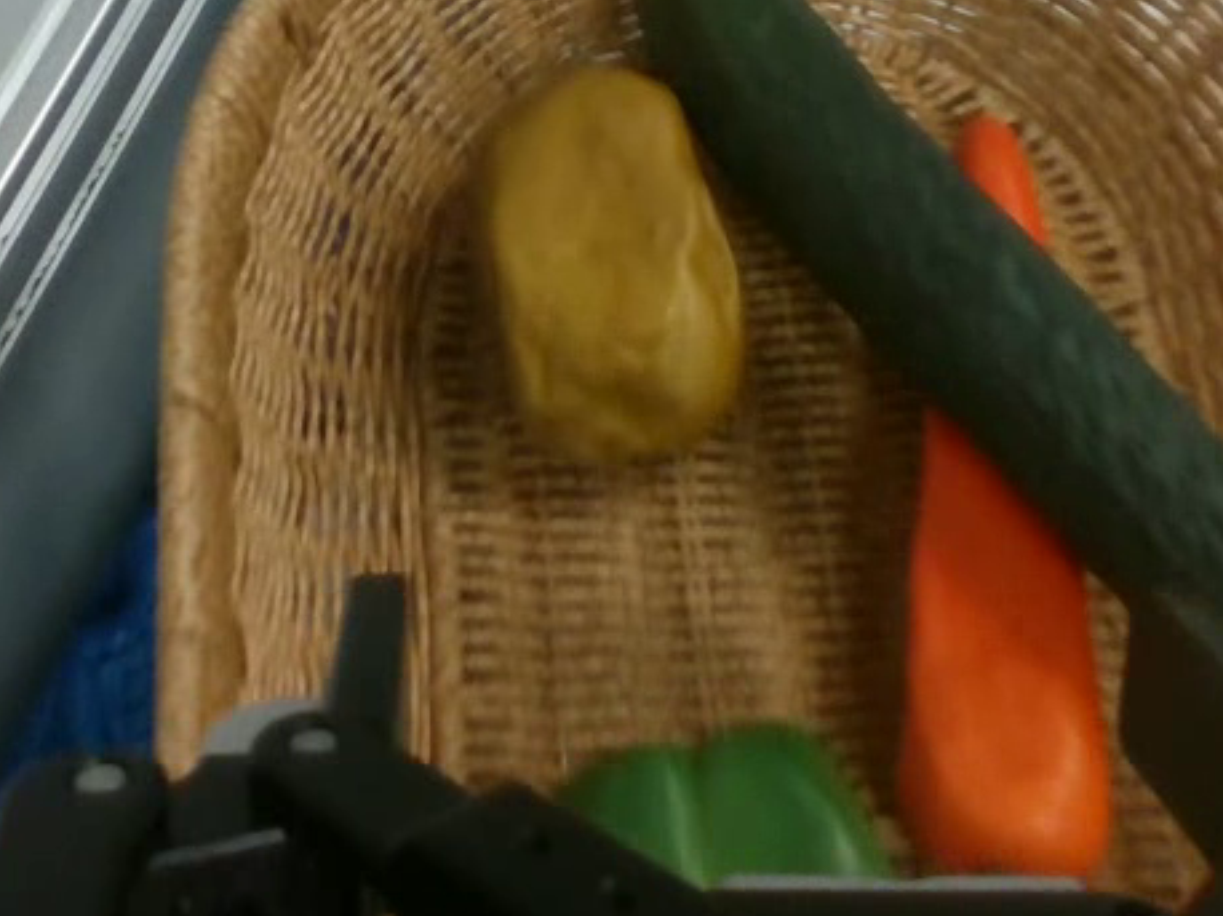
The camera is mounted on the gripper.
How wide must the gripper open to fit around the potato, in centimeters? 5 cm
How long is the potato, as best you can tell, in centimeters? 9 cm
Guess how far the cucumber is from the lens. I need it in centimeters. 34 cm
